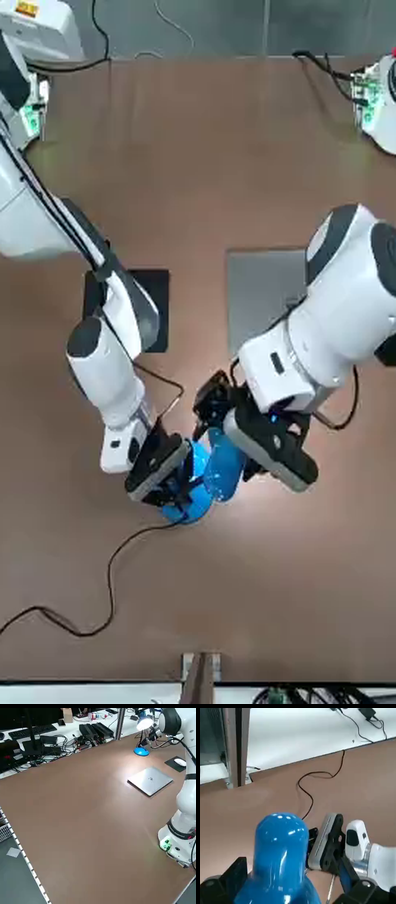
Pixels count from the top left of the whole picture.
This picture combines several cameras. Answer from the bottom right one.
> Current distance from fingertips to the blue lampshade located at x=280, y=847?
It's 0.032 m.
